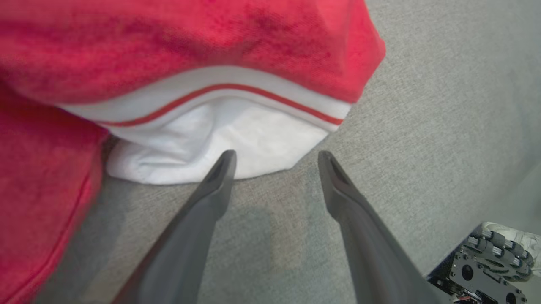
Say the depth of pixel column 131, row 170. Spell it out.
Four inches.
I need the actual distance from pixel column 163, row 200 to pixel column 497, row 51, not the on-screen one. Spell it out.
Eleven inches.
Check whether pixel column 497, row 51 lies at a greater depth than pixel column 163, row 200. Write 1 for yes and 0 for no.
1
Pixel column 183, row 234 and pixel column 260, row 164: which one is nearer to the camera?
Pixel column 183, row 234.
What depth does the camera see pixel column 258, row 286 at? Spell it out.
Four inches.
What distance separates pixel column 408, row 129 from the camera? Spell it out.
Five inches.
